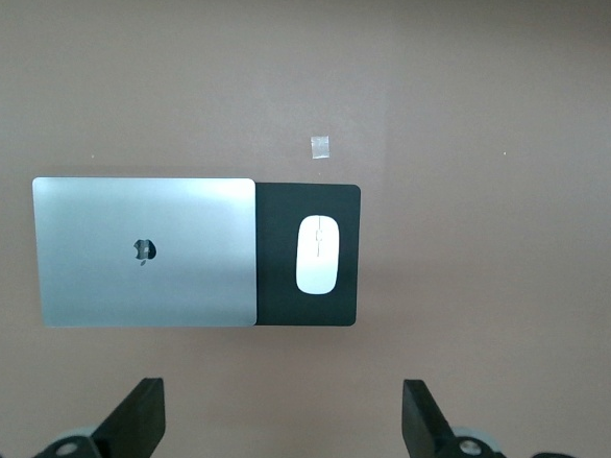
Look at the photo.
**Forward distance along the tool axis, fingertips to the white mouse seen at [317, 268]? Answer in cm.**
That'd be 42 centimeters.

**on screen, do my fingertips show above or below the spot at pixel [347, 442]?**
The fingertips appear above the spot at pixel [347, 442] in the picture.

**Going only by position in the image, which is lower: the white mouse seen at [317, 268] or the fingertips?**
In the image, the fingertips appear lower than the white mouse seen at [317, 268].

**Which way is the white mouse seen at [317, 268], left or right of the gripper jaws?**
From what I can see, right.

